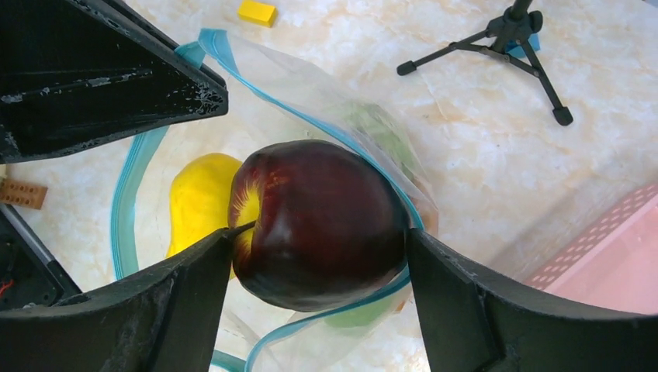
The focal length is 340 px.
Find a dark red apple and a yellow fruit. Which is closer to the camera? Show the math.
Dark red apple: at (318, 255), depth ≈ 12.3 cm
Yellow fruit: at (199, 194), depth ≈ 16.4 cm
Comparison: 12.3 < 16.4
Answer: dark red apple
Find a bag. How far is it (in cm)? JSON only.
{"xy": [318, 341], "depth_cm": 36.4}
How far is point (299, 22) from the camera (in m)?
0.452
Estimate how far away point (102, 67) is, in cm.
11.9
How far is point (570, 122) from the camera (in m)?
0.362
